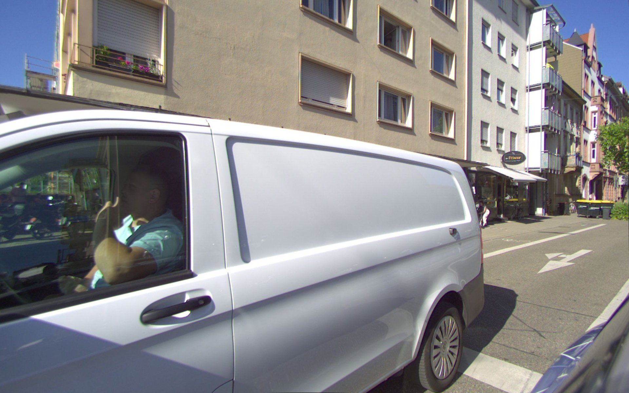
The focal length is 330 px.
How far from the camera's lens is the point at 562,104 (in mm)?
28458

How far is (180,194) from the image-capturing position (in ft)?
4.63

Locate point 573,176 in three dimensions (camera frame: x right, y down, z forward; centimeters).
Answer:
(2481, -151, 3061)

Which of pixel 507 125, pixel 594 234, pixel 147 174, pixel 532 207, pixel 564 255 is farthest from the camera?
pixel 532 207

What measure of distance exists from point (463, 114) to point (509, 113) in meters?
6.30

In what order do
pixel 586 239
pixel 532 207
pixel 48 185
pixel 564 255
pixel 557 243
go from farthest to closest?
pixel 532 207 > pixel 586 239 > pixel 557 243 > pixel 564 255 > pixel 48 185

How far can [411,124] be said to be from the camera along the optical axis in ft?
44.6

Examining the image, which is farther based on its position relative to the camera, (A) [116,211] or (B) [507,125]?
(B) [507,125]

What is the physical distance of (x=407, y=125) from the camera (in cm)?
1323

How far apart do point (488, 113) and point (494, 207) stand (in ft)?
16.8

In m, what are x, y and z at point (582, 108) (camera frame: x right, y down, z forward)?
(27.38, -8.17, 32.71)

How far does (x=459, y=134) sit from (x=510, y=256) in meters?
9.27

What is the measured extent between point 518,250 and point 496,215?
1095 centimetres

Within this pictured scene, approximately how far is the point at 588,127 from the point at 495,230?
2992 centimetres

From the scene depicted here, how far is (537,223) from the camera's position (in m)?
18.3

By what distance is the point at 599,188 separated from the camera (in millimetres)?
38256

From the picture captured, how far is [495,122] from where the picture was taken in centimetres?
1897

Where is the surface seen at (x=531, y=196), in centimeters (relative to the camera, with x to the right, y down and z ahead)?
(1757, 32, 2579)

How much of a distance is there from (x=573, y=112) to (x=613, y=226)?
19067mm

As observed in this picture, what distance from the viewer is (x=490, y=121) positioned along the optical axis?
61.2ft

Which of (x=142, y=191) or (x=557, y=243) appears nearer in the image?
(x=142, y=191)

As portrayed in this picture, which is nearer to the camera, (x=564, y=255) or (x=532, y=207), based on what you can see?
(x=564, y=255)

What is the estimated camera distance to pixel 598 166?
3590cm
